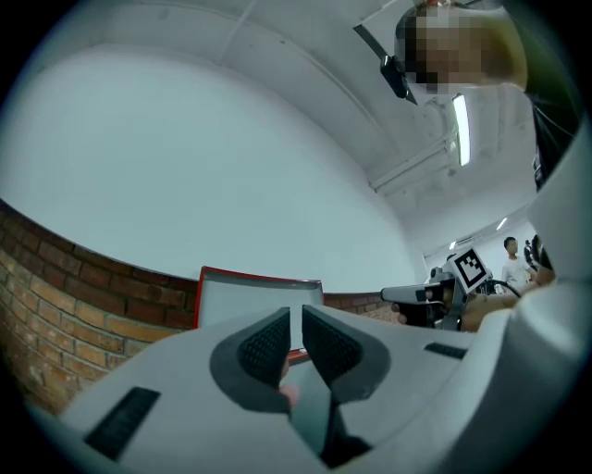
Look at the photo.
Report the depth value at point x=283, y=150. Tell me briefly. By my estimate, point x=283, y=150 is 704 mm from the camera.
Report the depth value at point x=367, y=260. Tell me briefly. By my estimate, point x=367, y=260 is 879 mm from the camera.
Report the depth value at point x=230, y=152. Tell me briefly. By my estimate, point x=230, y=152 is 466 mm from the camera.
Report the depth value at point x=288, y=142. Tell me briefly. By my estimate, point x=288, y=142 is 775 mm from the camera.
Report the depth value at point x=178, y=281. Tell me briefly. By my estimate, point x=178, y=281 is 339 mm from the camera.
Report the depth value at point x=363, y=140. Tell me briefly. By my estimate, point x=363, y=140 is 1540 mm from the camera.
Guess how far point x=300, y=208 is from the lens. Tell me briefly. Looking through the camera, point x=300, y=208 is about 606 mm away.
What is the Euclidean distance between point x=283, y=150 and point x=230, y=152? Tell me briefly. The estimated distance from point x=230, y=152 to point x=283, y=150 is 337 mm.
